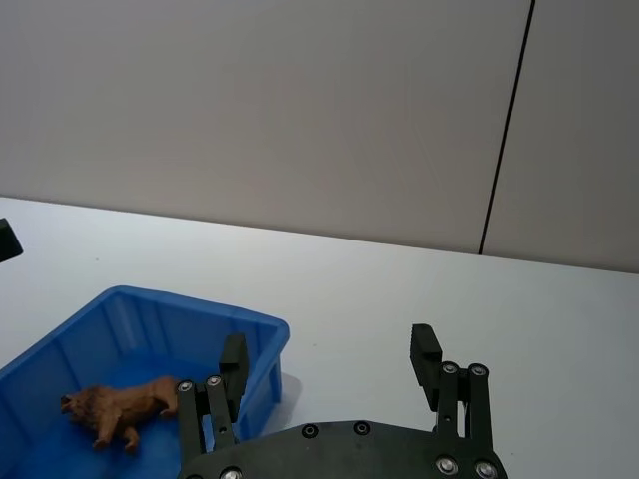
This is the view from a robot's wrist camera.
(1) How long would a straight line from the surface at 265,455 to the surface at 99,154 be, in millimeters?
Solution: Best guess: 654 mm.
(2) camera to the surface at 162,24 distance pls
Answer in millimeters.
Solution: That's 501 mm.
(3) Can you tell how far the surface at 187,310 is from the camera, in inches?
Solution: 13.3 in.
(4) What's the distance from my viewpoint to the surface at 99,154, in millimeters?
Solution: I'd say 625 mm.
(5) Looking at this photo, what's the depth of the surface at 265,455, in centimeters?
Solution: 9.9 cm from the camera.
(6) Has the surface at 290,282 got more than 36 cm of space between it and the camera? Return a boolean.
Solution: True
